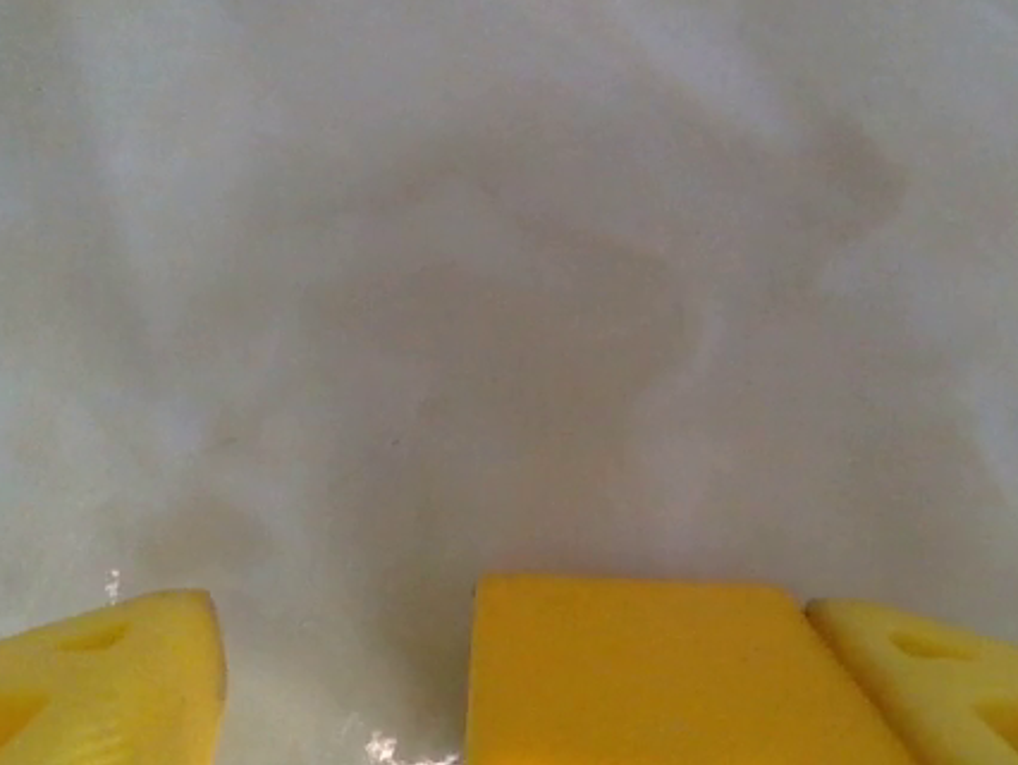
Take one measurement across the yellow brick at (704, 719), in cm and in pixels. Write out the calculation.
Actual size ≈ 3.3 cm
Opposite edges: (467, 719), (882, 719)
Apparent size = 882 - 467 = 415 px
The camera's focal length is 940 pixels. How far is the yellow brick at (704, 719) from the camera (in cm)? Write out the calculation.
Depth = focal length × actual size / apparent size = 940 × 3.3 / 415 = 7.5 cm
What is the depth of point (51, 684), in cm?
7.1
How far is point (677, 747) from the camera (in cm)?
6.8
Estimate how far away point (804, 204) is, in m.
0.098
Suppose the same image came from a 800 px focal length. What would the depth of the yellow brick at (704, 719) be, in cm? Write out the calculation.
Depth = focal length × actual size / apparent size = 800 × 3.3 / 415 = 6.4 cm
